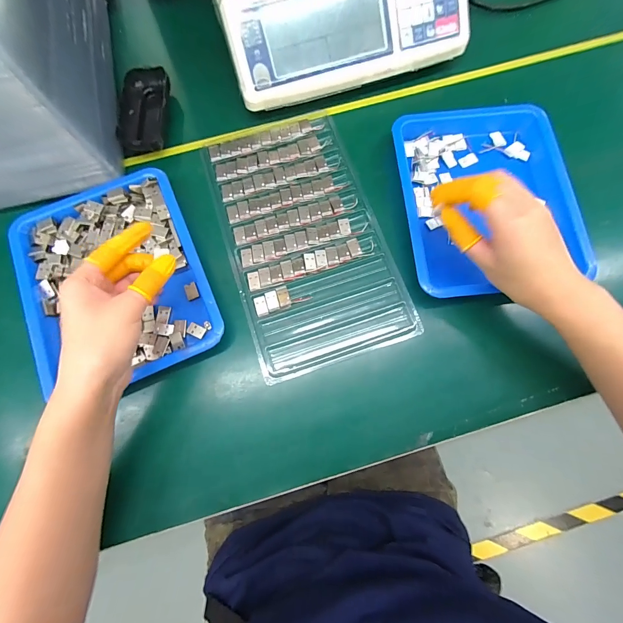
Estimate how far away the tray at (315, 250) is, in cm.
34.9
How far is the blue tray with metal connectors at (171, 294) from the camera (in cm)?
32.8
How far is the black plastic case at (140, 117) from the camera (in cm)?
39.0
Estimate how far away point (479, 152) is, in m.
0.330
